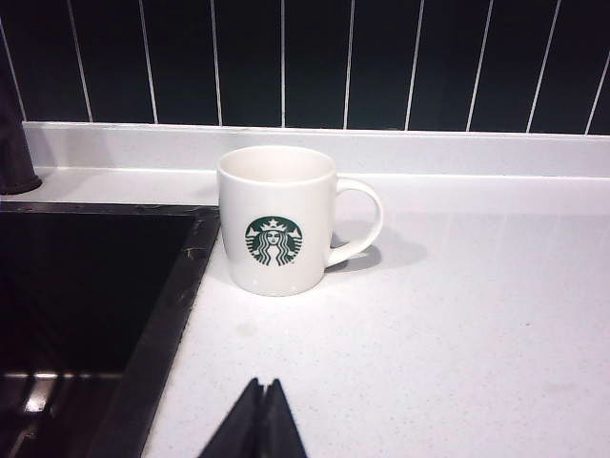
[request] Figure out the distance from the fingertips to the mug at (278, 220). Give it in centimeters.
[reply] 19.6 cm
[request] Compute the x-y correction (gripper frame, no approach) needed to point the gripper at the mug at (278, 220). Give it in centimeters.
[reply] left by 1.6 cm, then down by 6.5 cm
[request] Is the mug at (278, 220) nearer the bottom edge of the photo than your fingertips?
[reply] no
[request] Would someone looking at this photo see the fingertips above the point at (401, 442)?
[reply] yes
